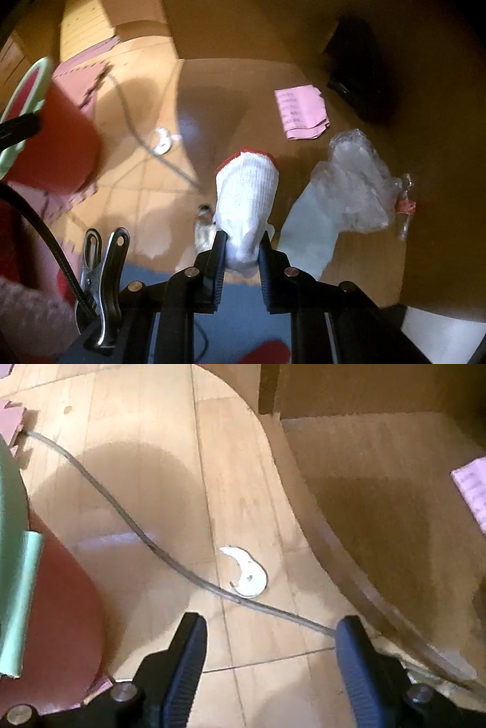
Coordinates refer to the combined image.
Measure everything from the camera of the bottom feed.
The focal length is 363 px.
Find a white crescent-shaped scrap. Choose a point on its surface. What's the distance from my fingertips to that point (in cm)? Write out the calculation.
Where the fingertips would meet: pixel (268, 625), depth: about 13.1 cm
White crescent-shaped scrap: pixel (245, 573), depth: about 40.3 cm
Forward = object depth - fingertip depth = 40.3 - 13.1 = 27.2 cm
Right of the fingertips: about -2.5 cm
Down from the fingertips: about 1.3 cm
Distance = sqrt(forward^2 + right^2 + down^2) = sqrt(27.2^2 + (-2.5)^2 + 1.3^2) = 27.3 cm
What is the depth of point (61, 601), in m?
0.229
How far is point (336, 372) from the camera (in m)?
0.297
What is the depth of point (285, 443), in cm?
33.7
